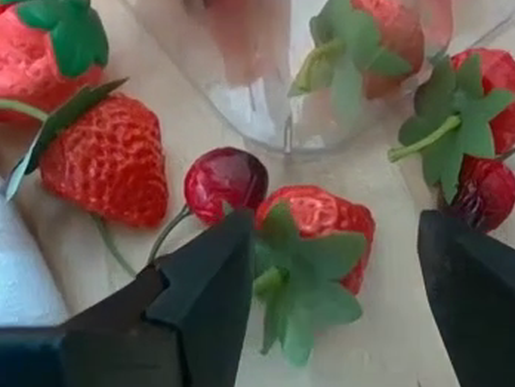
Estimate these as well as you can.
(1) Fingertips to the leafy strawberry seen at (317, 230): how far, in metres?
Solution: 0.005
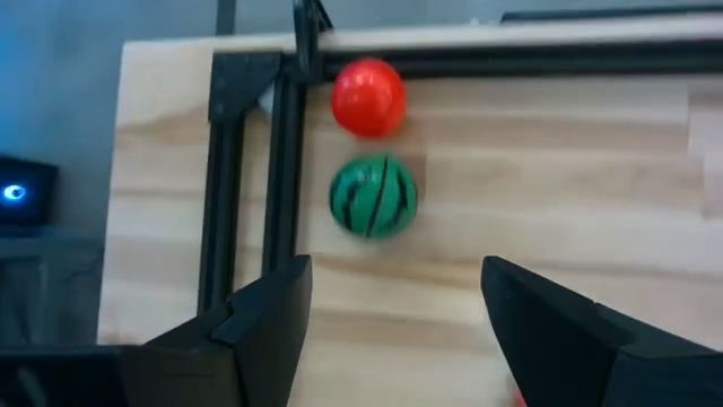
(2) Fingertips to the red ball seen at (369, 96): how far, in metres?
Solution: 0.172
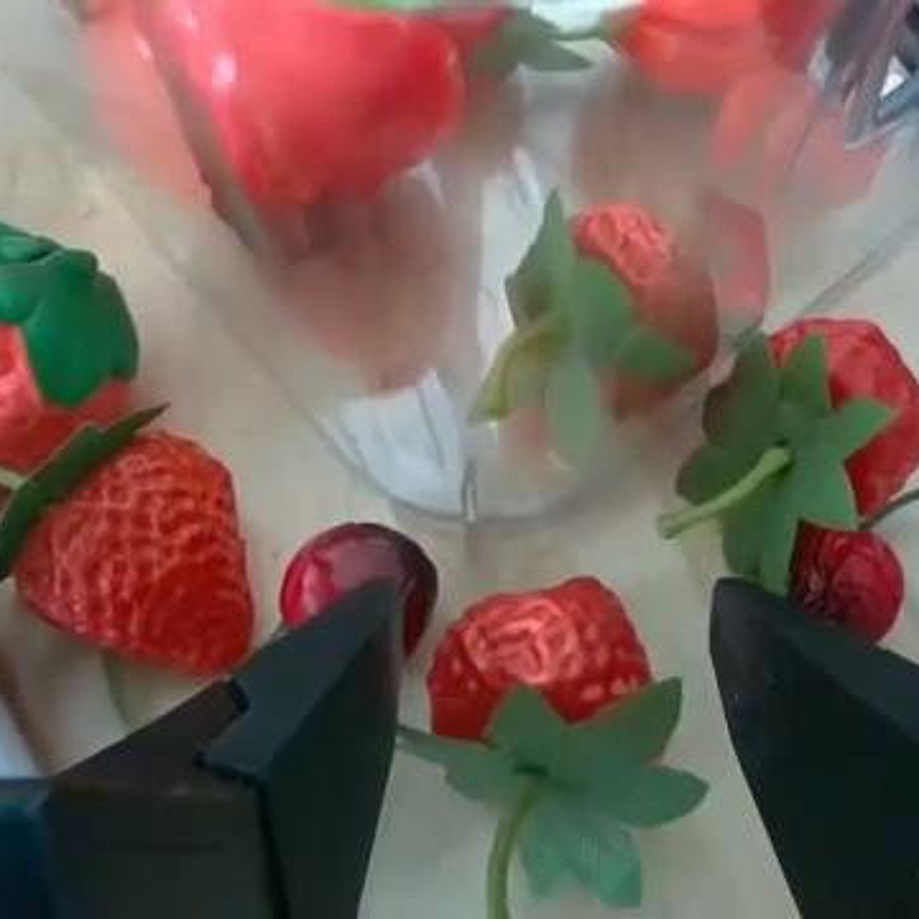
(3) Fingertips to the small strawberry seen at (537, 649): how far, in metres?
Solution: 0.008
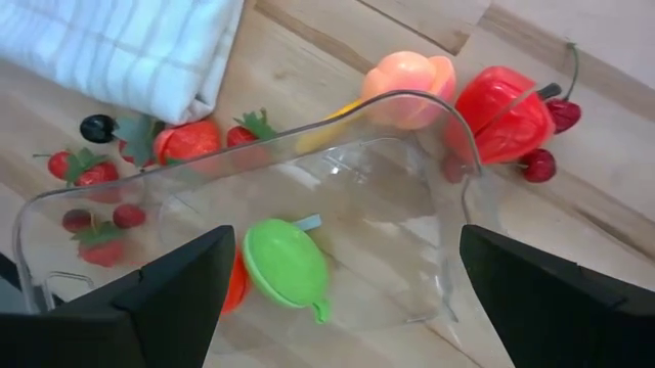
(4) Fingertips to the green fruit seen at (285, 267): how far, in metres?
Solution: 0.133
